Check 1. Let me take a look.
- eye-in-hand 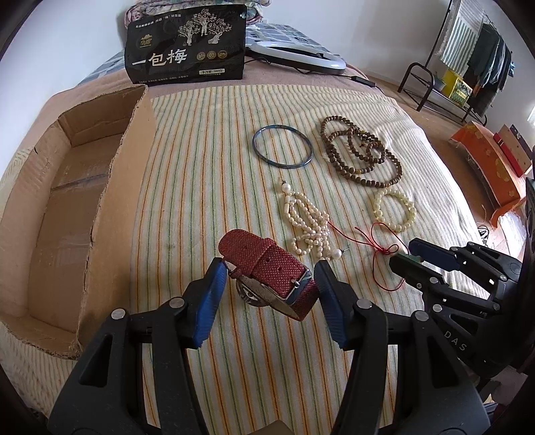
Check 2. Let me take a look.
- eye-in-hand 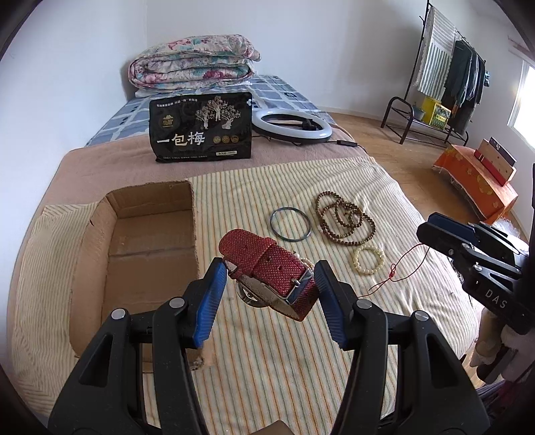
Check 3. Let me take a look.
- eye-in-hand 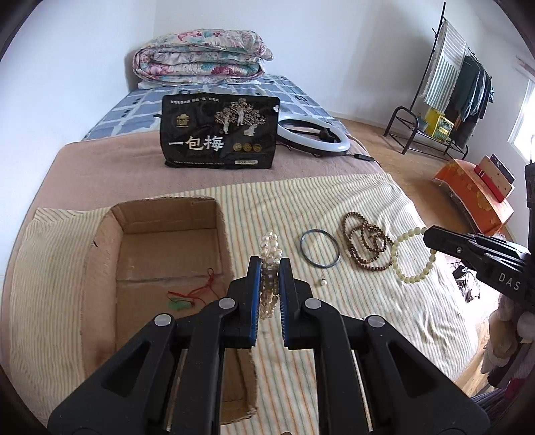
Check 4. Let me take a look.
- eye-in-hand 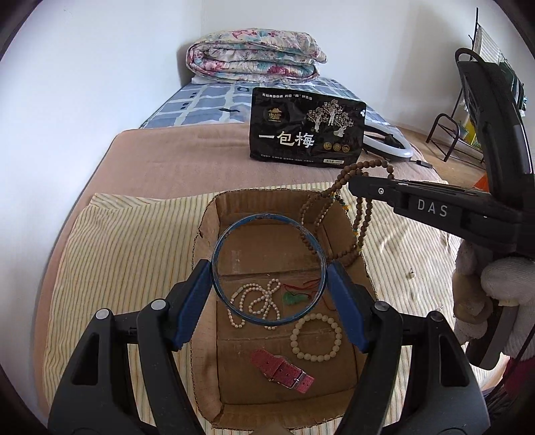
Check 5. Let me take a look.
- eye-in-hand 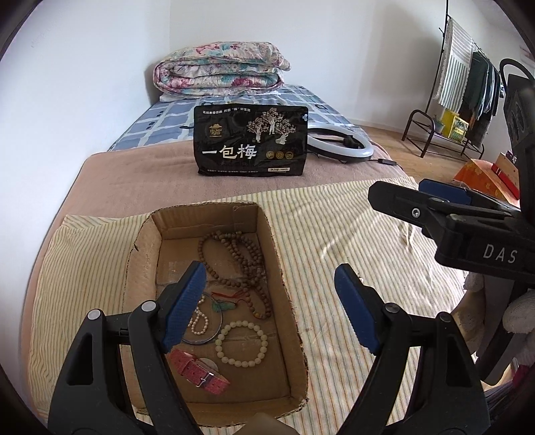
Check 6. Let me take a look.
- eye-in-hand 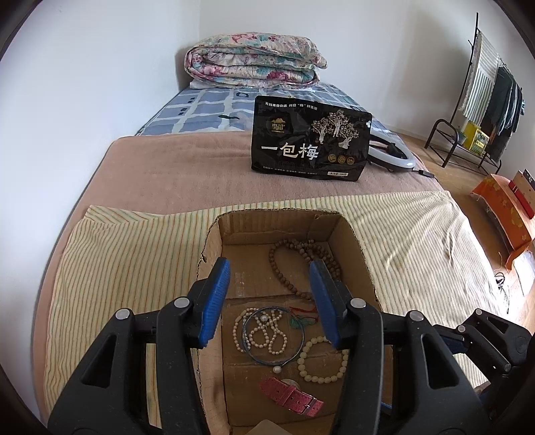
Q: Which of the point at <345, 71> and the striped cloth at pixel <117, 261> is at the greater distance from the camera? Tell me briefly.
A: I'd go with the point at <345, 71>.
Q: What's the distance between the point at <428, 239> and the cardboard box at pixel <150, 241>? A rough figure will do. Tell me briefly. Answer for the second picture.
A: Straight line: 35 centimeters.
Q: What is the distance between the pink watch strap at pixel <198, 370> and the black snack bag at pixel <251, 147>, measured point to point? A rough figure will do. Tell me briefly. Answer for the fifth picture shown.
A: About 39 centimeters apart.
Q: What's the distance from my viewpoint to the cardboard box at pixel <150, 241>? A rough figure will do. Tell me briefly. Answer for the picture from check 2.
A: Roughly 28 centimeters from the viewpoint.
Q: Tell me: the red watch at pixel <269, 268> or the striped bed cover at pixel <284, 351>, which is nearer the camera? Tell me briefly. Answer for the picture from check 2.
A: The red watch is in front.
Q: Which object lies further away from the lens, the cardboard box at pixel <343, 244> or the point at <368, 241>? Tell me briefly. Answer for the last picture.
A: The point at <368, 241> is further.
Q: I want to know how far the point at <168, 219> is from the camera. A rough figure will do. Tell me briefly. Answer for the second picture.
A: The depth is 32 centimeters.
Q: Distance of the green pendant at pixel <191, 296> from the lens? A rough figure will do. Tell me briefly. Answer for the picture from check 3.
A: Roughly 23 centimeters.
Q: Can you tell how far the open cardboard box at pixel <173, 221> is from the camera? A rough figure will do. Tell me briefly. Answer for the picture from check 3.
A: Approximately 28 centimeters.
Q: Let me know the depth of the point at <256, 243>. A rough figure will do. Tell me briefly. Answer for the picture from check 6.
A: About 28 centimeters from the camera.
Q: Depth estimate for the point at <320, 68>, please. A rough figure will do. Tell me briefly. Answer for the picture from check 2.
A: That's 144 centimeters.
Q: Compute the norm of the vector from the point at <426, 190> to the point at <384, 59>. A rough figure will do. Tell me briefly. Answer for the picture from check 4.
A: It's about 190 centimeters.
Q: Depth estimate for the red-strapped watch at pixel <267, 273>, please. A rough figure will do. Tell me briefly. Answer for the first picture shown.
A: I'd estimate 9 centimeters.
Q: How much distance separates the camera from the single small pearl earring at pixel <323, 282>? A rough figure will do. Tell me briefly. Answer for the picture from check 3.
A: About 27 centimeters.
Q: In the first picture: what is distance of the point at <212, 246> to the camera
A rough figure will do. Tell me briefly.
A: The camera is 16 centimeters from the point at <212, 246>.
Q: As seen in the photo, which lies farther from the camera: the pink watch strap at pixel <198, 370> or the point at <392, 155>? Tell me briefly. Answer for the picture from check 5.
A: The more distant is the point at <392, 155>.
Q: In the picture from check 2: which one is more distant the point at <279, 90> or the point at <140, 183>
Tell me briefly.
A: The point at <279, 90> is more distant.
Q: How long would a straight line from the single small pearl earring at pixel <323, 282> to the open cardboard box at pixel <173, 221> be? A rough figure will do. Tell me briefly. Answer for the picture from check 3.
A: Around 23 centimeters.
